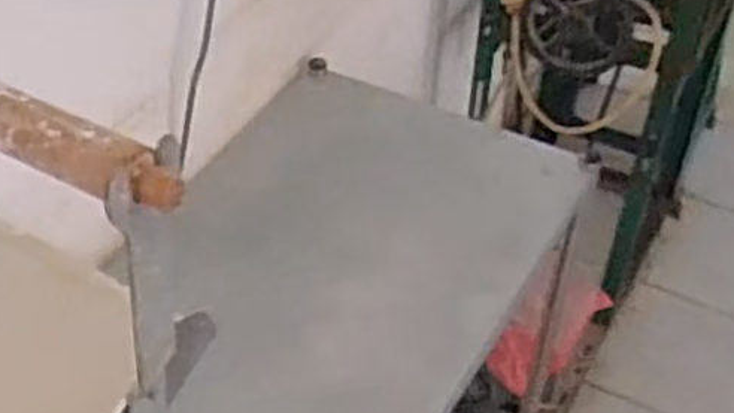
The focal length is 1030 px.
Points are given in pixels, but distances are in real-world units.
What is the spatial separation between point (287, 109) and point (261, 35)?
10.7 centimetres

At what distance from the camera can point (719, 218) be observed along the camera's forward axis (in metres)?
2.320

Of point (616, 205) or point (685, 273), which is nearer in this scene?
point (616, 205)

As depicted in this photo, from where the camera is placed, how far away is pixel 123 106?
105.6cm

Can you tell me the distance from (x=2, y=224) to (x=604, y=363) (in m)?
1.838

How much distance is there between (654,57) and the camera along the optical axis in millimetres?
1559

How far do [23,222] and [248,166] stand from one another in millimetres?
595

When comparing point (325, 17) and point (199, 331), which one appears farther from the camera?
point (325, 17)

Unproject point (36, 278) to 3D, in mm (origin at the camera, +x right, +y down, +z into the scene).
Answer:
(-199, 43, 603)

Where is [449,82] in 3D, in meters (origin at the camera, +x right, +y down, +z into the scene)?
(0.147, -0.223, 1.878)

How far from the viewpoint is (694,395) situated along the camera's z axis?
88.92 inches

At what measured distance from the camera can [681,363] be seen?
2.261 meters

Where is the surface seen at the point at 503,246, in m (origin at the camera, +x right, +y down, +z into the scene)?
(0.145, 0.043, 1.120)

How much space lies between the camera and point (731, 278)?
7.828ft

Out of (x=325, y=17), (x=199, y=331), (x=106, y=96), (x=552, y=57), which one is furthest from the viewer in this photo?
(x=552, y=57)

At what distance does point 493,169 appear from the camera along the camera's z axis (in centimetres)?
121.9

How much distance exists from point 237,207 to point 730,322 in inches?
57.21

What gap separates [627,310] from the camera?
221.7cm

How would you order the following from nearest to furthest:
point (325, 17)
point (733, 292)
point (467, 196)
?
point (467, 196) < point (325, 17) < point (733, 292)

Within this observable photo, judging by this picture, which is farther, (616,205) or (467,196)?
(616,205)

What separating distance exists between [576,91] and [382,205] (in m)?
0.644

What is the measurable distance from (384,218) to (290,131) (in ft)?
0.602

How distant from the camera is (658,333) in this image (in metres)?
2.244
